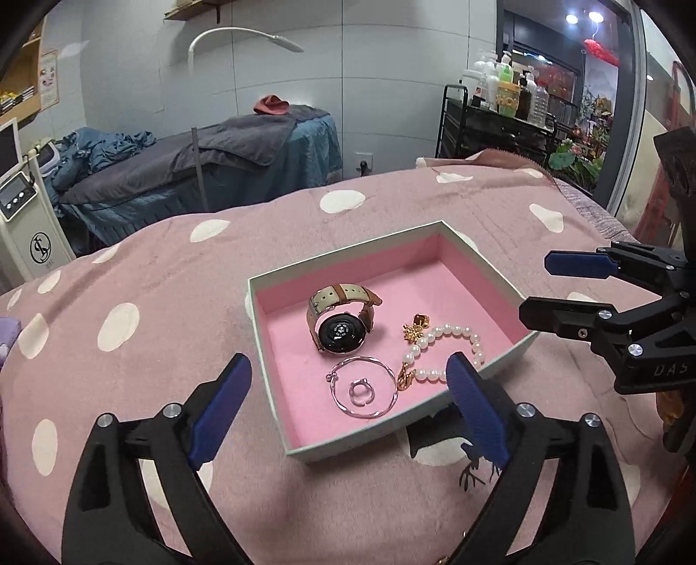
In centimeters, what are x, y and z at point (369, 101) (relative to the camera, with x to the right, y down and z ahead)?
(10.6, -86.5, 108.5)

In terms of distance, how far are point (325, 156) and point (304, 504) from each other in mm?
997

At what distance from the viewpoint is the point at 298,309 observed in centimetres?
25.0

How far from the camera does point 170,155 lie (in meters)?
0.697

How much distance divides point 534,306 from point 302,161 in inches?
31.91

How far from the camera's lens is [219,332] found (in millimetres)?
225

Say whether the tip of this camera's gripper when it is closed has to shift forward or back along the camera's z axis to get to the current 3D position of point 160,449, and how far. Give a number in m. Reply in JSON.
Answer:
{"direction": "back", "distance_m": 0.081}

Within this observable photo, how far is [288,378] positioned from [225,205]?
0.720 m

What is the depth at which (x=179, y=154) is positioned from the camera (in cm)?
66.7

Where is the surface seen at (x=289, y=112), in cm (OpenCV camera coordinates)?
(-19.5, -56.8, 76.1)

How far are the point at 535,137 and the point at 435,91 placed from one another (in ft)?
1.917

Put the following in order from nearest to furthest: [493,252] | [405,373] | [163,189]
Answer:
1. [405,373]
2. [493,252]
3. [163,189]

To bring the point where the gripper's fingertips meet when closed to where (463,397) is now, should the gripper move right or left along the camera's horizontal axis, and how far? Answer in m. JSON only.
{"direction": "right", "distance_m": 0.045}

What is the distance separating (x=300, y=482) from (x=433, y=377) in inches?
4.85

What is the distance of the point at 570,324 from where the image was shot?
88mm

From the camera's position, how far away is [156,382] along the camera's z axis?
17.9 centimetres

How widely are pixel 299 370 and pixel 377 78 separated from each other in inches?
51.54

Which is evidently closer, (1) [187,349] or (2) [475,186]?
(1) [187,349]

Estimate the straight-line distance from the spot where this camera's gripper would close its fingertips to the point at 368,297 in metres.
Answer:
0.073

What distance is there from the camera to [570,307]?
9.4 centimetres

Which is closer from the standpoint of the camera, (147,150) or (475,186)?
(475,186)

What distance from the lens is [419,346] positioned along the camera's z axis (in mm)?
206

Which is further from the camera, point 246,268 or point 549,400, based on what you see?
point 246,268

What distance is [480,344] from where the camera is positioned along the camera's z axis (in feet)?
0.660

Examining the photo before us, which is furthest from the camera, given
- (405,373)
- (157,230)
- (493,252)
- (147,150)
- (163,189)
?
(147,150)

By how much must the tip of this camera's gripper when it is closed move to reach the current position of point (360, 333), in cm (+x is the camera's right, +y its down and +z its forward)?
(1.1, 0.9, 9.0)

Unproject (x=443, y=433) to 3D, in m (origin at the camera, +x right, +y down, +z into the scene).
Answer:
(0.068, 0.108, 0.159)
